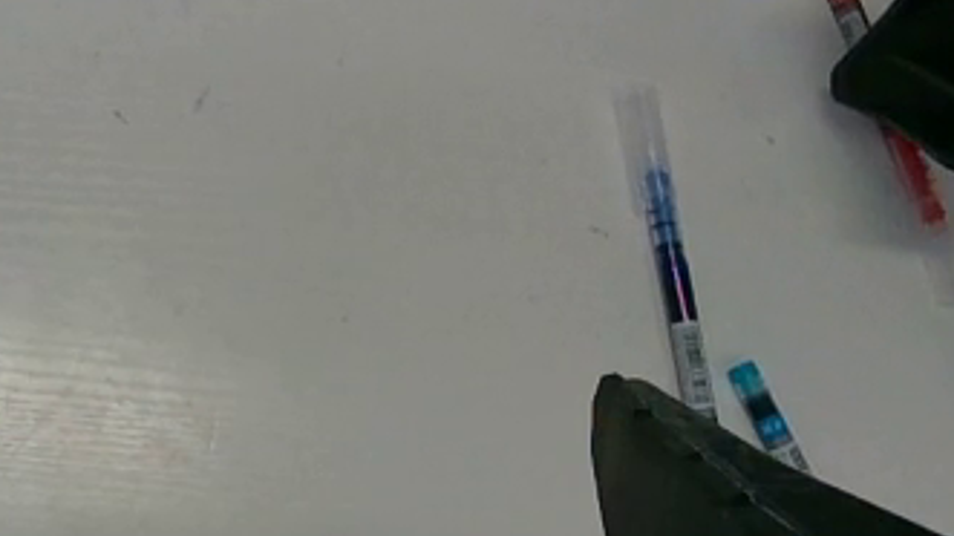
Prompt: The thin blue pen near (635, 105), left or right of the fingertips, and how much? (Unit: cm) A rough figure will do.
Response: 11 centimeters to the right, more or less.

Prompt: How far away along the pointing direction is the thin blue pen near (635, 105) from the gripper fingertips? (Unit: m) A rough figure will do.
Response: Close to 0.22 meters.

